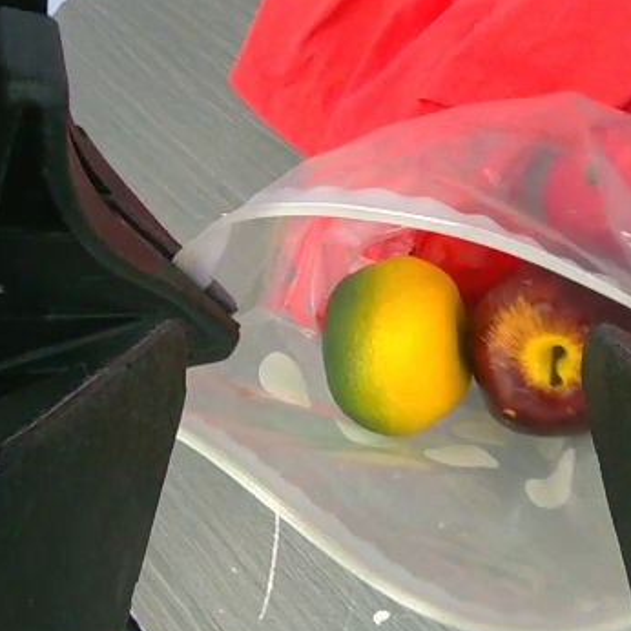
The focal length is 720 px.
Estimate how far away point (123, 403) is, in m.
0.115
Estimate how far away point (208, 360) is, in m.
0.210
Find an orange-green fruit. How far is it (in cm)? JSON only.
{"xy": [394, 318], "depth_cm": 28.0}
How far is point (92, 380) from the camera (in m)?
0.107
